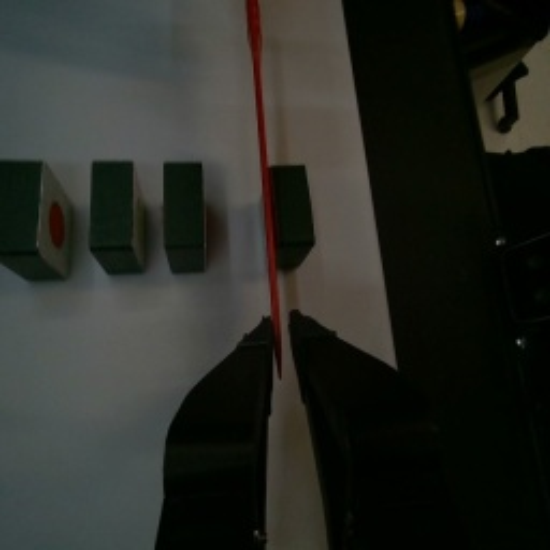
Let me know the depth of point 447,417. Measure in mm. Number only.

197

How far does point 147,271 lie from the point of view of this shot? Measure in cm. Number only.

18.5

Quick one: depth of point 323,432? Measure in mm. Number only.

111

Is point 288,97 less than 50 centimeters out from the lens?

Yes

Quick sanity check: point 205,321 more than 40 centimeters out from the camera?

No

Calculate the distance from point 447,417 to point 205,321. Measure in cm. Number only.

15.0

